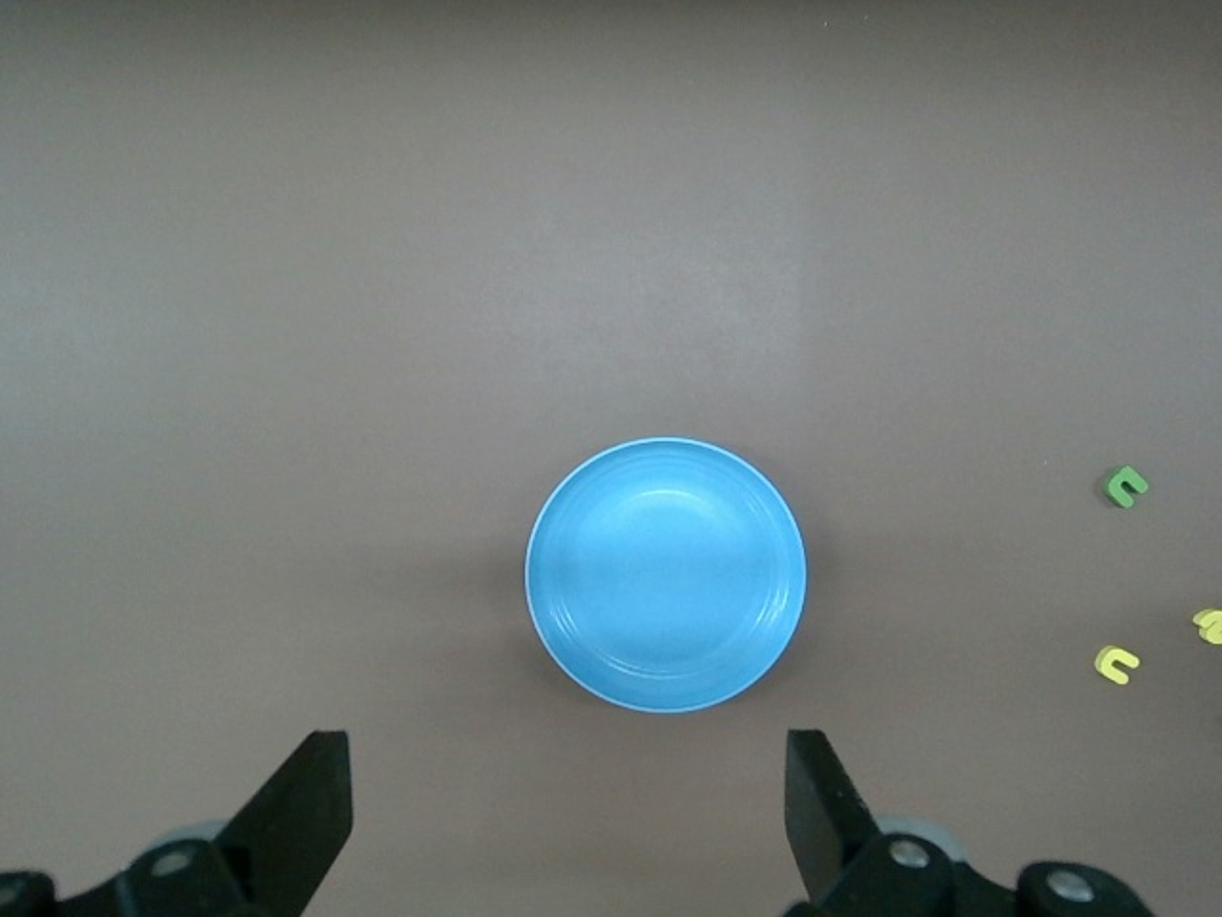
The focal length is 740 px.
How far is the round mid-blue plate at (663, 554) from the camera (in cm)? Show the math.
Physical span: about 19.4 cm
Edge pixels: (526, 575), (804, 575)
Span in pixels = 804 - 526 = 278 px
Depth = focal length * physical span / span in pixels = 740 * 19.4 / 278 = 51.6 cm
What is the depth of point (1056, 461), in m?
0.53
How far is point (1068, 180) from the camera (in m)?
0.51
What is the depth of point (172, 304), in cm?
53.9
